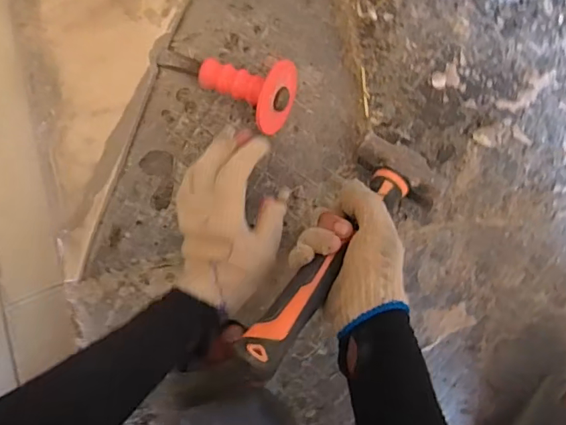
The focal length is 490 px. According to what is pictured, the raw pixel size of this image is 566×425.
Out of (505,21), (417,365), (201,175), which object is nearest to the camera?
(417,365)

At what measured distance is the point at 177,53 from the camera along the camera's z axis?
565mm

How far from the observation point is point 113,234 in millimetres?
595

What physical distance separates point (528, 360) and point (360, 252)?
0.283m

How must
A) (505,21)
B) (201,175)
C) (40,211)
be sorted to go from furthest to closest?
(40,211) > (505,21) > (201,175)

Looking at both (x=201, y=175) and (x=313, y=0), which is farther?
(x=313, y=0)

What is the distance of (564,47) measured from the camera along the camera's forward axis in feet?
1.691

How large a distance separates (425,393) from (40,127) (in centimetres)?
50.4

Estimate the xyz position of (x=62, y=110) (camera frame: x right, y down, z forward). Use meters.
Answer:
(-0.252, -0.117, 0.580)

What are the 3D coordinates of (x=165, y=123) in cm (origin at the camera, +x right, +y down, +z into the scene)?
(-13.7, -10.3, 58.0)

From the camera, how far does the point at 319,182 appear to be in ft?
1.841

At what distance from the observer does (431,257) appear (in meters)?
0.552

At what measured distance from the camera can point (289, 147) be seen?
56.3 centimetres

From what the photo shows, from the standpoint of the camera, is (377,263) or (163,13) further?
(163,13)

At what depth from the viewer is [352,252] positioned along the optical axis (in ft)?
1.388

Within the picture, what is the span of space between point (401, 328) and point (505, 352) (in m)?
0.221

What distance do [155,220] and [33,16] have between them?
269 mm

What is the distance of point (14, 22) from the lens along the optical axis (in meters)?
0.582

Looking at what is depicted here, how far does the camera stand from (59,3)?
22.61 inches

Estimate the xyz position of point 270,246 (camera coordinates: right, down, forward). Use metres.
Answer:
(-0.011, 0.033, 0.481)

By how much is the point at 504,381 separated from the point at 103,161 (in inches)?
20.76

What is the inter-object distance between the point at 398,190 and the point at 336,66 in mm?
162

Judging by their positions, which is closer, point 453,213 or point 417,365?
point 417,365
